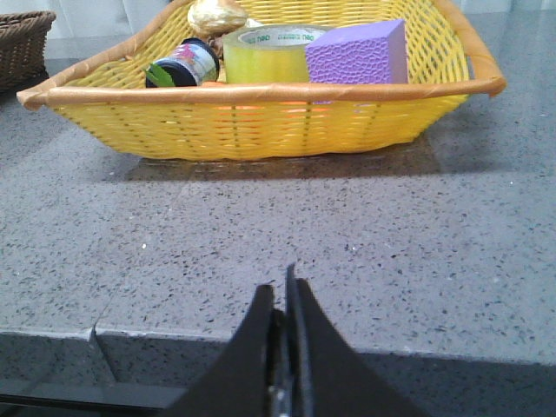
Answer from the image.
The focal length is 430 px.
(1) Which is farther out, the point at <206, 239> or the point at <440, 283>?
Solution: The point at <206, 239>
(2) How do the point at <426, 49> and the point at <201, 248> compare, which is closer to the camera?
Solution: The point at <201, 248>
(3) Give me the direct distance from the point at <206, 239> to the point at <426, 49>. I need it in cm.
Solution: 25.9 cm
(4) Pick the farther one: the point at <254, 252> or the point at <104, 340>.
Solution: The point at <254, 252>
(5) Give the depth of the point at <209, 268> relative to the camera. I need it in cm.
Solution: 22.0 cm
